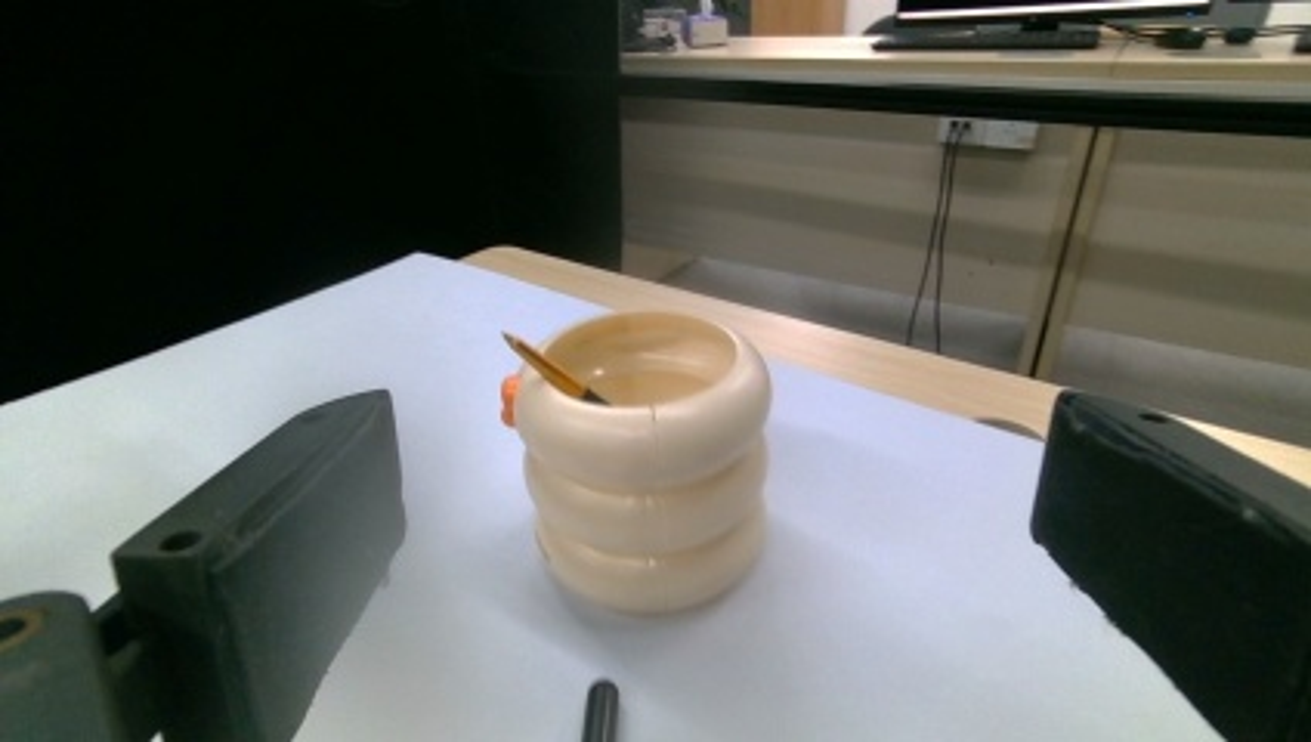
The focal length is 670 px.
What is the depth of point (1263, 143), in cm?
110.3
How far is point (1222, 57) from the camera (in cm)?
110.9
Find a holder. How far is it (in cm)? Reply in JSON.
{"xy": [647, 456], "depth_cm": 22.8}
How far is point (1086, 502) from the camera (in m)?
0.073
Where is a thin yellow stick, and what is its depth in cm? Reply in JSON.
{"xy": [551, 372], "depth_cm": 25.0}
